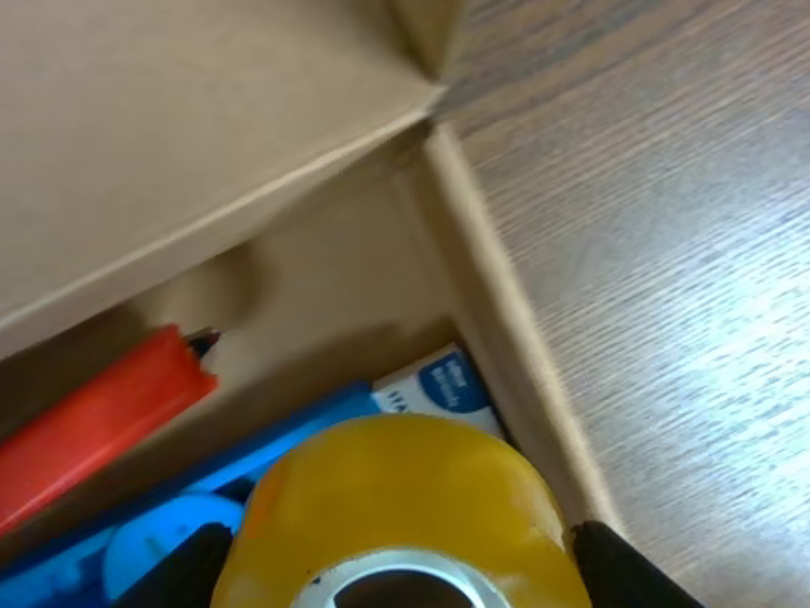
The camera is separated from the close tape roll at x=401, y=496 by 7 cm.
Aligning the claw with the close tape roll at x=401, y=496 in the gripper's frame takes 0 cm left and 2 cm up.
